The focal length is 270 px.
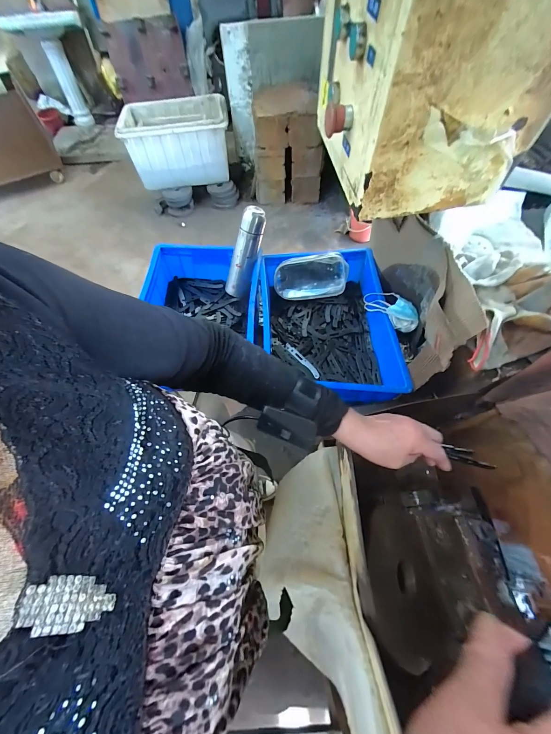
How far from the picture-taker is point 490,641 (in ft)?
0.663

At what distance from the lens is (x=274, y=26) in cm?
112.1

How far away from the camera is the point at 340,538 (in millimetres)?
474

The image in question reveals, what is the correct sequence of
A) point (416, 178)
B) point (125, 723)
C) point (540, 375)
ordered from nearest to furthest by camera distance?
point (125, 723)
point (416, 178)
point (540, 375)

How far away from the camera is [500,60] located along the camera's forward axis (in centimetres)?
25.2

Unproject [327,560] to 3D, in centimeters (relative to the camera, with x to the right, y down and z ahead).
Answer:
(8.5, 31.7, 47.4)

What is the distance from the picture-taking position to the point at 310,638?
505mm

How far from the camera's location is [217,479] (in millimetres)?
217

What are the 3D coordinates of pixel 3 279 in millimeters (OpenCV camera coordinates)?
(-153, -50, 148)

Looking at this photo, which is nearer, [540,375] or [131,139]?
[540,375]

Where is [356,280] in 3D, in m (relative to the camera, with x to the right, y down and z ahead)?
(0.239, -0.260, 0.804)

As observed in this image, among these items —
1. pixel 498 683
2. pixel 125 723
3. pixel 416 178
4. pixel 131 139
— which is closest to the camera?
pixel 125 723

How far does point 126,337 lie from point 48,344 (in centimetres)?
6.2

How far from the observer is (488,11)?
22.4 cm

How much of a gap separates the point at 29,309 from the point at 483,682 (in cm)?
36.3

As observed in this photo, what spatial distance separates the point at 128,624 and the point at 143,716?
0.041m

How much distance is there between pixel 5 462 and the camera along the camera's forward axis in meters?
0.127

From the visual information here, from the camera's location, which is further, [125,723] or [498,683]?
[498,683]

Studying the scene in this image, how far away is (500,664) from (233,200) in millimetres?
2264

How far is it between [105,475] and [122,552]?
4.6 cm

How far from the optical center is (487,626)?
20.7 centimetres

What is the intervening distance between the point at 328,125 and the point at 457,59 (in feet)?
0.512

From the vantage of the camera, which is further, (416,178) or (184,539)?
(416,178)
